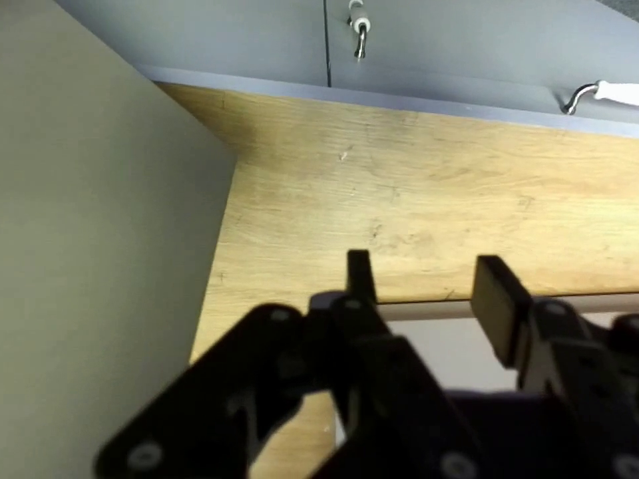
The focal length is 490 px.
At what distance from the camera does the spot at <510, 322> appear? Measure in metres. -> 0.136m
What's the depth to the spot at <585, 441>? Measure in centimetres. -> 7.5cm
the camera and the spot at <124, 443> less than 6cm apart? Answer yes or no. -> no
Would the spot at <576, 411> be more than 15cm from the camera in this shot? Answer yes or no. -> no
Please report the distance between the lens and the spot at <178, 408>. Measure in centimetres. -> 8.8cm
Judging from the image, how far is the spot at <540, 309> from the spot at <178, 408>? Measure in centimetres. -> 9.1cm
